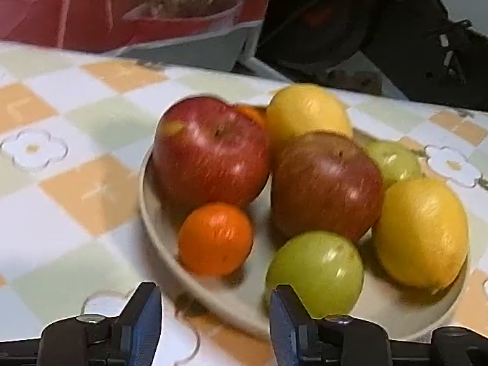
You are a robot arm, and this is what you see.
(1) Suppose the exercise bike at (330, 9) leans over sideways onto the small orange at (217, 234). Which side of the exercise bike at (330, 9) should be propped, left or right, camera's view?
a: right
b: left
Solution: b
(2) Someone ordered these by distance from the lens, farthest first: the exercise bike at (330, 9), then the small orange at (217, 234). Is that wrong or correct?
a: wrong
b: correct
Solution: b
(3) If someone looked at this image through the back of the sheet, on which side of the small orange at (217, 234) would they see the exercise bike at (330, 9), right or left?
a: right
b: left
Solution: b
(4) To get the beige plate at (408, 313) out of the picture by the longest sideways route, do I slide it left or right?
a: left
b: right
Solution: a
